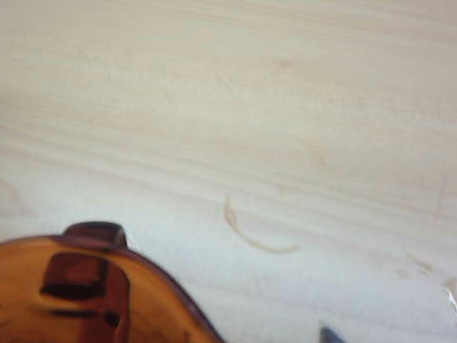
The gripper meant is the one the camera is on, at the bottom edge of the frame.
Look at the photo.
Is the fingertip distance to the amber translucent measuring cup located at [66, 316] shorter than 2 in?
yes
